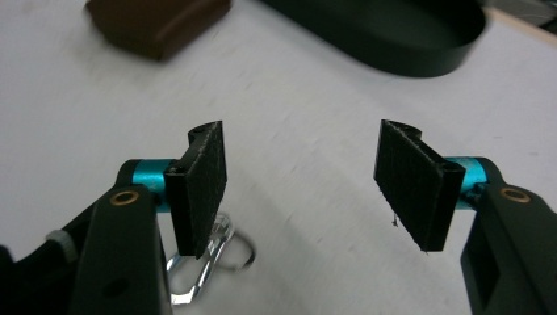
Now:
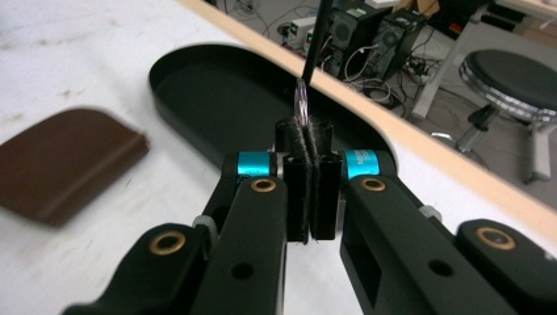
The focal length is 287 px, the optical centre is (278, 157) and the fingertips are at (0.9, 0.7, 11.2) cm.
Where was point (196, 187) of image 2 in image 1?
[281, 38]
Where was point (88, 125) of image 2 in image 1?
out of view
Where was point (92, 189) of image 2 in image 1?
[189, 29]
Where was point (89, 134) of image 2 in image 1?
out of view
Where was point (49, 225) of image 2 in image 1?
[155, 59]
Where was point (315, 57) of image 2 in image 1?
out of view
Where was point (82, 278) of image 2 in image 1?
[194, 99]
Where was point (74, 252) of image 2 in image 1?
[181, 81]
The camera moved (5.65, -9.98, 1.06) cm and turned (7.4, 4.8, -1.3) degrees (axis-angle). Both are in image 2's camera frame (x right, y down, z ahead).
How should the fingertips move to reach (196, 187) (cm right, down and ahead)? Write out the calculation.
In image 1: (281, 38)
Lens distortion: small
With the camera's turn undone = (281, 38) rotated by (-7.4, -4.8, 1.3) degrees = (259, 79)
Shift in y = 79 - 187 = -108 px
Pixels from centre = 79 - 157 = -78 px
Depth = (focal length · move down - pixels from centre · move ahead) / shift = (287 · (-9.98) - (-78) · 1.06) / (-108) = (-2864.26 - (-82.68)) / (-108) = -2781.58 / (-108) = 25.8 cm
Right of the camera = (x - centre x) · depth / focal length = (196 - 278) · 25.8 / 287 = -7.4 cm
Down from the camera = (y - centre y) · depth / focal length = (187 - 157) · 25.8 / 287 = 2.7 cm
From the fingertips = (right, down, depth) - fingertips = (-7.4, 2.7, 25.8) - (0.9, 0.7, 11.2) = (-8.3, 2.0, 14.6) cm
Between the fingers? no
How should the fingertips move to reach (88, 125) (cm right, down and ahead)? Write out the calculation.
In image 1: out of view, so can't triangulate
Estimated depth ≈ 24.7 cm
Right of the camera ≈ -16.5 cm
Down from the camera ≈ -2.8 cm
From the fingertips = (right, down, depth) - fingertips = (-16.5, -2.8, 24.7) - (0.9, 0.7, 11.2) = (-17.4, -3.5, 13.5) cm
Between the fingers? no
